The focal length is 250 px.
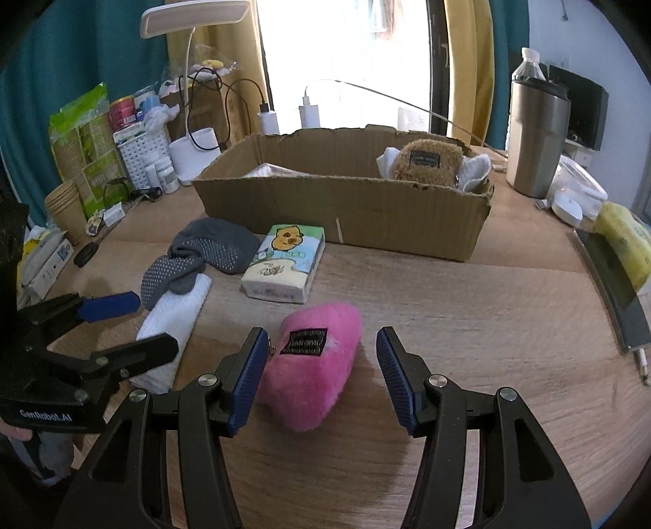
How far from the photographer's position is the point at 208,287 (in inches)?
7.64

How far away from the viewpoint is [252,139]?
286 mm

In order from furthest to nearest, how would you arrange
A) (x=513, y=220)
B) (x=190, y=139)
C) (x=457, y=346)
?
1. (x=190, y=139)
2. (x=513, y=220)
3. (x=457, y=346)

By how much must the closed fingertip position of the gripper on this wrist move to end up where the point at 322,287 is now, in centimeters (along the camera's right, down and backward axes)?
(0.0, -2.0, -5.6)

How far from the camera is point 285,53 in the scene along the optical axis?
1.373m

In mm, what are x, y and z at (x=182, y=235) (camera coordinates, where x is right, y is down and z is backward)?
(-135, -30, -216)

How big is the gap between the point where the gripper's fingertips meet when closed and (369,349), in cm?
3.6

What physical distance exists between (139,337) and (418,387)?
0.626ft

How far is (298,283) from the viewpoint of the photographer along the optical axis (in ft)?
0.530

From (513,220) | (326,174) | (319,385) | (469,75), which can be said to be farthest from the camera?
(469,75)

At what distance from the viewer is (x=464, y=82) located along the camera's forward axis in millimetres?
612

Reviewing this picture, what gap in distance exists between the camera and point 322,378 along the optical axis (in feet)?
0.345

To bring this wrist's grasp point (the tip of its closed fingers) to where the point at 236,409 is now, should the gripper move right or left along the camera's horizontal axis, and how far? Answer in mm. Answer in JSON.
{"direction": "left", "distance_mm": 29}

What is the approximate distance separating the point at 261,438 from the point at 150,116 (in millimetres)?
513

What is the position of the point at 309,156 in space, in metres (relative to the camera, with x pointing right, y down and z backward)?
(-0.015, -0.134, -0.287)

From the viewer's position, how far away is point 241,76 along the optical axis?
44.3cm

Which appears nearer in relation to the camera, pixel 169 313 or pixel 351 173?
pixel 169 313

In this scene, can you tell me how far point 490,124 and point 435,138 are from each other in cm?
87.5

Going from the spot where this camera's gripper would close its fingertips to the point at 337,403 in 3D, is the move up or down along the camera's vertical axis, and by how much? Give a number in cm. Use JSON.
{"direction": "down", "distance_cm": 3.9}

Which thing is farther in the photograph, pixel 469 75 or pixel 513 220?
pixel 469 75

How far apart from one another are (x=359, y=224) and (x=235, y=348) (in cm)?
12.9

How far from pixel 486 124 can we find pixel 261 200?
1.015 meters

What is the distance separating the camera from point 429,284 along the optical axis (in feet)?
0.574

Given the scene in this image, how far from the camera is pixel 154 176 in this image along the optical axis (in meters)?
0.351

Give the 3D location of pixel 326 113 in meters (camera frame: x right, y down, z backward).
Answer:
(0.043, -1.265, -1.807)

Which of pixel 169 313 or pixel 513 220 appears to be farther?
pixel 513 220
